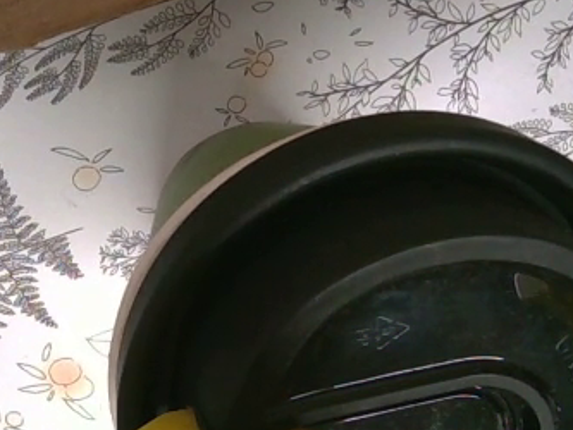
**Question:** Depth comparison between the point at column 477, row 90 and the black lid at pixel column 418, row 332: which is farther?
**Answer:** Looks like the point at column 477, row 90.

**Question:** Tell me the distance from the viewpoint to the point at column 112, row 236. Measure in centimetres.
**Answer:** Around 21.1 cm.

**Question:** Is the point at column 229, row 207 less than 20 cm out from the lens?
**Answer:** Yes.

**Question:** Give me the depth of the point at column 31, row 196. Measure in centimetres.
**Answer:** Around 20.2 cm.

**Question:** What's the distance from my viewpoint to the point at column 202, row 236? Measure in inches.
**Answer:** About 3.4 in.

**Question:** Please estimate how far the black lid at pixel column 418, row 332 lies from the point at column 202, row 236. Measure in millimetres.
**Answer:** Approximately 32 mm.

